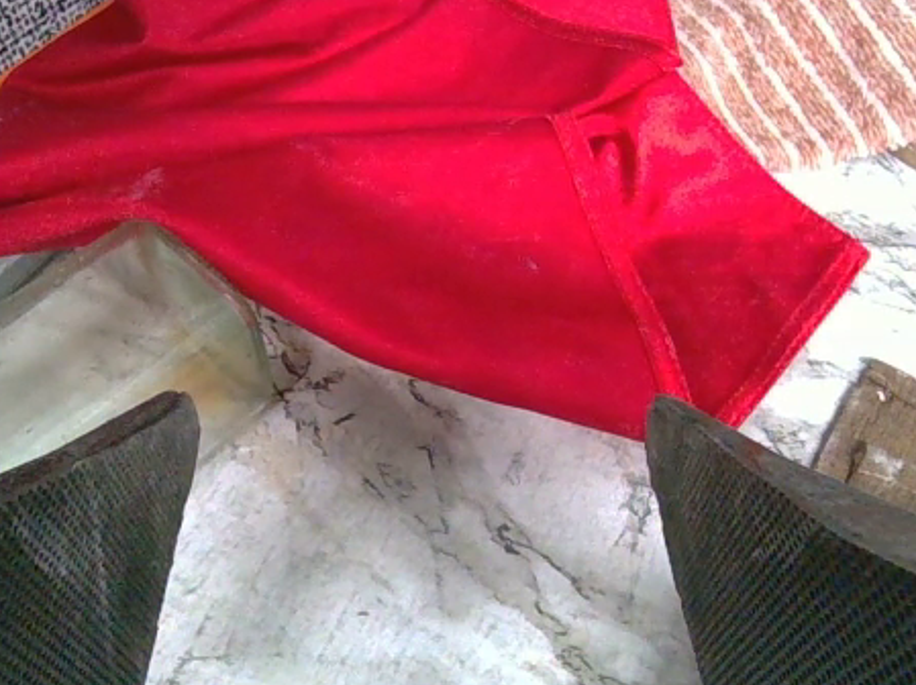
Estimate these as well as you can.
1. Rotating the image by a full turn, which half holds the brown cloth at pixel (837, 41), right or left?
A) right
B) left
A)
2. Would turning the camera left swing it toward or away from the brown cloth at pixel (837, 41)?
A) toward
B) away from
B)
